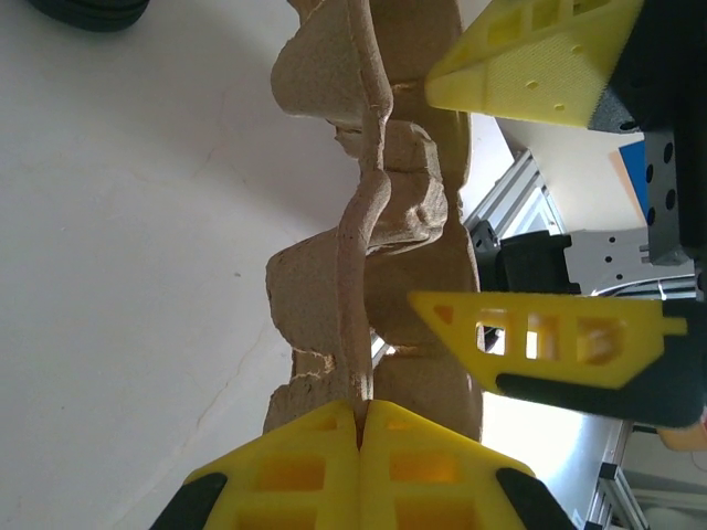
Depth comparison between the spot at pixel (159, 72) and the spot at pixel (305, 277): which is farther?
The spot at pixel (159, 72)
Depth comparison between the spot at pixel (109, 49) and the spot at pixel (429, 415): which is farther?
The spot at pixel (109, 49)
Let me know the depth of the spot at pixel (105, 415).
Approx. 283 mm
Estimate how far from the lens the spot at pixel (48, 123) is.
Approx. 284 mm
